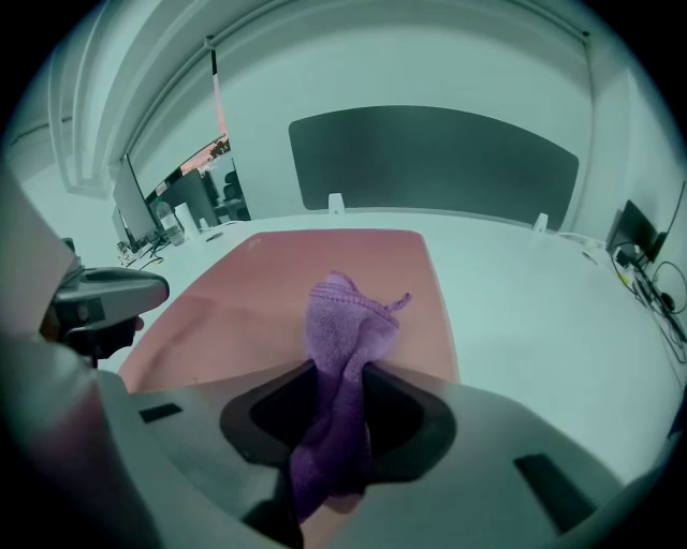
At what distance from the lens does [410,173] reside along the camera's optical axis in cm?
31.6

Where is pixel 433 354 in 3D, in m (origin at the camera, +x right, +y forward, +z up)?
(0.073, 0.115, -0.060)

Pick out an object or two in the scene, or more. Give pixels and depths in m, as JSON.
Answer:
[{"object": "purple cloth", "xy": [340, 332], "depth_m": 0.096}]

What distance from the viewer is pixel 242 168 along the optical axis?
0.623 metres

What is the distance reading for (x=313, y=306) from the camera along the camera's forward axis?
10.6 cm

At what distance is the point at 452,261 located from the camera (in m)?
0.210

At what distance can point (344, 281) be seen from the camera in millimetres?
122

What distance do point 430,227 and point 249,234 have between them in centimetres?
44.8

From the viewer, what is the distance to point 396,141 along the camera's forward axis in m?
0.277

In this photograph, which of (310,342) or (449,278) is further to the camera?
(449,278)

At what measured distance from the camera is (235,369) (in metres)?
0.120

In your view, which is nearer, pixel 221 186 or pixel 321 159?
pixel 321 159

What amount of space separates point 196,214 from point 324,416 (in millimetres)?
820

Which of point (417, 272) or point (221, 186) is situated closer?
point (417, 272)

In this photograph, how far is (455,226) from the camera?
0.304 meters

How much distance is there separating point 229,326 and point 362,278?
0.168 metres

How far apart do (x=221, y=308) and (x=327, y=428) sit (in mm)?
190

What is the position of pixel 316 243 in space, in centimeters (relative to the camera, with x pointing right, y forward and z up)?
(-4.9, 29.1, 6.6)
